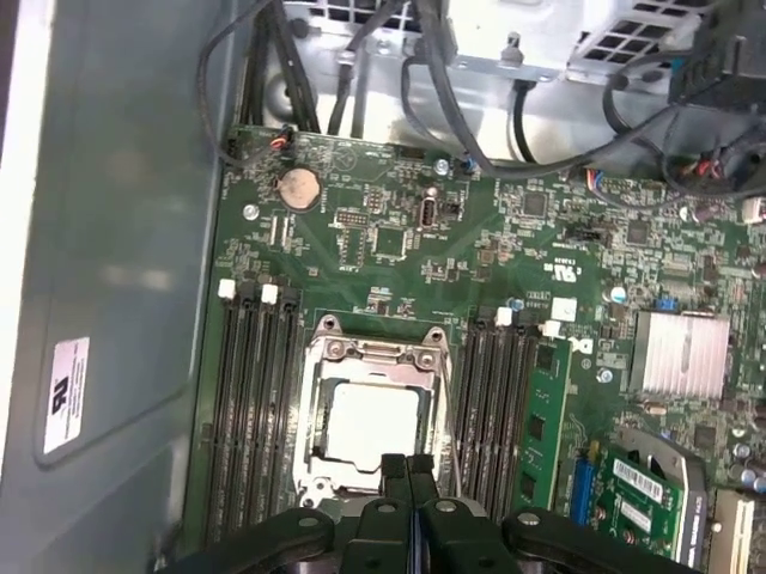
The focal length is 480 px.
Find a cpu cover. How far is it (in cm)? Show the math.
Location: (314, 413)
Edge pixels: (301, 409), (444, 423)
Apparent span = sqrt((444 - 301)^2 + (423 - 409)^2) = 144 px
Physical span ≈ 7.4 cm
Distance from the camera = focal length * physical span / apparent span = 480 * 7.4 / 144 = 24.7 cm
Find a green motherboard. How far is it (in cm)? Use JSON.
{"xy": [383, 239], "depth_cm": 24.6}
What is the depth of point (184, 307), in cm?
21.8
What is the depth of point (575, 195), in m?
0.251
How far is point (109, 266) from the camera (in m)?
0.147
